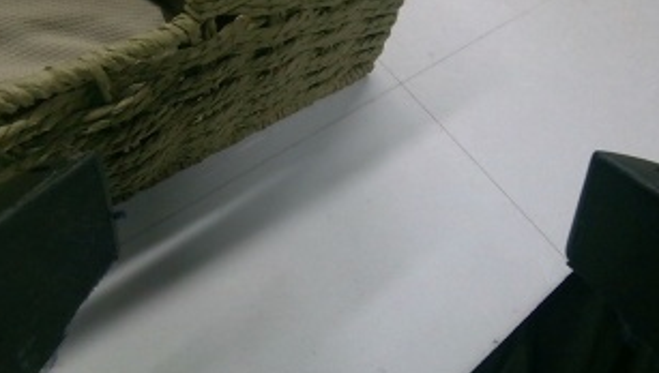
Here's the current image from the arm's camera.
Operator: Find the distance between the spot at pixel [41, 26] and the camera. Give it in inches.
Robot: The depth of the spot at pixel [41, 26] is 4.5in.
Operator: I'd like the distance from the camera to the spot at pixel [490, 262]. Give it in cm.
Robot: The spot at pixel [490, 262] is at a depth of 18.3cm.
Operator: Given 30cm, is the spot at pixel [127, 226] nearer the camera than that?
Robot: yes
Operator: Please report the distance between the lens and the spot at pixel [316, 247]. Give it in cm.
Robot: The estimated depth of the spot at pixel [316, 247] from the camera is 17.1cm.
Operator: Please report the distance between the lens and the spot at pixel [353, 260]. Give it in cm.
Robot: The spot at pixel [353, 260] has a depth from the camera of 17.1cm.
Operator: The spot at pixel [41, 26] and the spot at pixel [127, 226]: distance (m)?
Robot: Straight-line distance, the spot at pixel [41, 26] to the spot at pixel [127, 226]: 0.070m.
